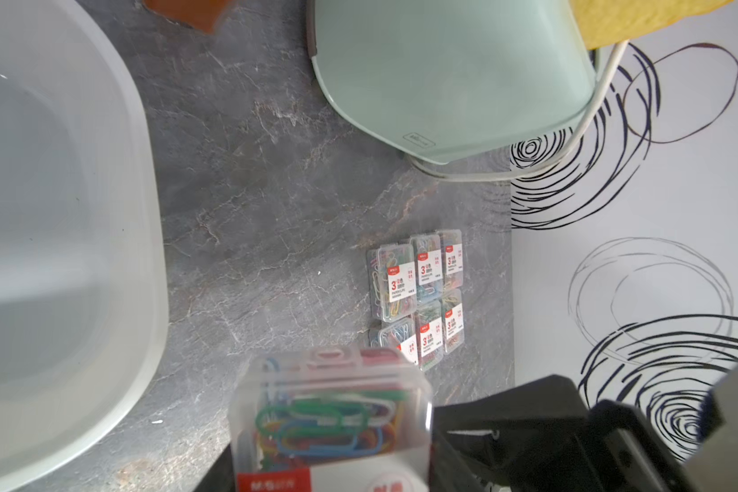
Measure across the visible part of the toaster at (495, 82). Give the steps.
True span ≈ 20.4 cm
Endpoints: (318, 82), (595, 82)
Apparent span = 595 - 318 = 277 px
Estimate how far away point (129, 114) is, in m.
0.115
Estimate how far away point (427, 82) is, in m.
0.210
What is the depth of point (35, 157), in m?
0.142
